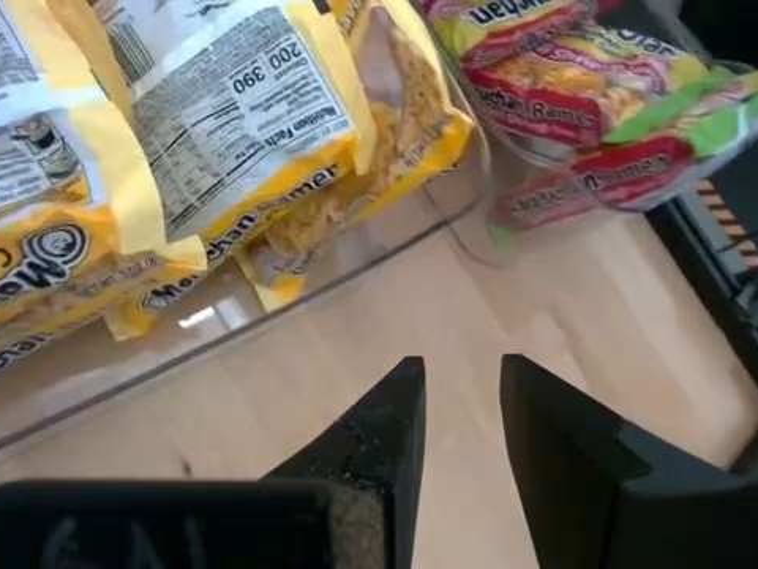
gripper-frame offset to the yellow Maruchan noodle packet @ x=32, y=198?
124 millimeters to the left, 28 millimeters up, 54 millimeters forward
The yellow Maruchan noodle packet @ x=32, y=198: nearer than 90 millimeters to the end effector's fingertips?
no
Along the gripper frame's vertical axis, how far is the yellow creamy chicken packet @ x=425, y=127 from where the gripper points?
44 millimeters up
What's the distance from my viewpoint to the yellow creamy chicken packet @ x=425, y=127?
about 206 millimeters
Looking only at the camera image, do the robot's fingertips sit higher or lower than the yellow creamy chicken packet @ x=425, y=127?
lower
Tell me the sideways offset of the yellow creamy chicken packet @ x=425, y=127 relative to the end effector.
5 millimeters to the left
